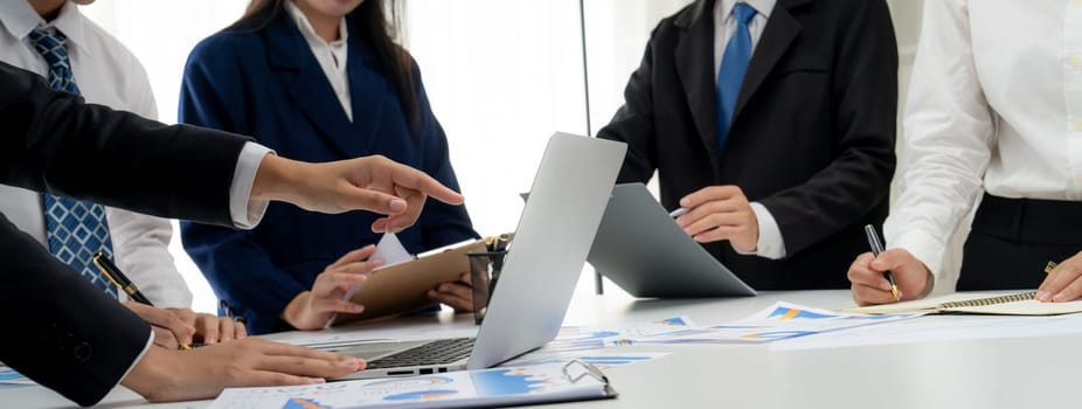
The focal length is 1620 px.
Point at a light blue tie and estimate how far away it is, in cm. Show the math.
Position in the image: (70, 213)
Opposite edges: (49, 30), (105, 292)
Apparent size = sqrt((105 - 49)**2 + (292 - 30)**2) = 268 px
Real size ~ 35.7 cm
Distance from the camera = focal length * real size / apparent size = 1620 * 35.7 / 268 = 215.8 cm
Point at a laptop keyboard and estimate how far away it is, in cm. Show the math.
Position in the image: (427, 354)
Opposite edges: (366, 366), (472, 345)
Apparent size = sqrt((472 - 366)**2 + (366 - 345)**2) = 108 px
Real size ~ 10.9 cm
Distance from the camera = focal length * real size / apparent size = 1620 * 10.9 / 108 = 163.5 cm
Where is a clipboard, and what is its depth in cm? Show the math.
Position in the image: (413, 282)
Opposite edges: (328, 324), (511, 235)
Apparent size = sqrt((511 - 328)**2 + (324 - 235)**2) = 203 px
Real size ~ 27.1 cm
Distance from the camera = focal length * real size / apparent size = 1620 * 27.1 / 203 = 216.3 cm
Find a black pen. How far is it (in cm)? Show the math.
Position in the image: (123, 282)
Opposite edges: (94, 254), (191, 348)
Apparent size = sqrt((191 - 94)**2 + (348 - 254)**2) = 135 px
Real size ~ 16.3 cm
Distance from the camera = focal length * real size / apparent size = 1620 * 16.3 / 135 = 195.6 cm
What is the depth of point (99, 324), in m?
1.461
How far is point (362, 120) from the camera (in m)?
2.548
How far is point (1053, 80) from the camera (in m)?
2.085
